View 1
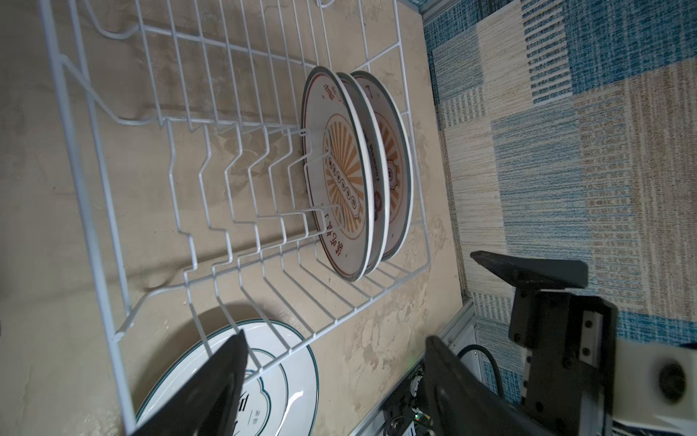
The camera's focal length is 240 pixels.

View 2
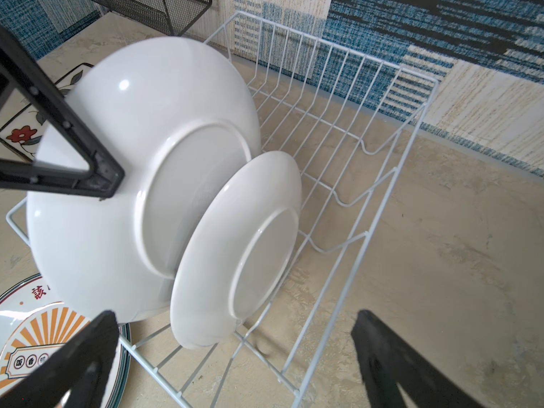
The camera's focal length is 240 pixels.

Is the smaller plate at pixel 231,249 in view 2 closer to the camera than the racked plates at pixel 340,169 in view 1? yep
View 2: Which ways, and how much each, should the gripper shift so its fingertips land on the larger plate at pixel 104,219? 2.6 inches left / 0.7 inches up / 1.8 inches forward
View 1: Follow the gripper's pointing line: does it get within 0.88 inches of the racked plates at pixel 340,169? yep
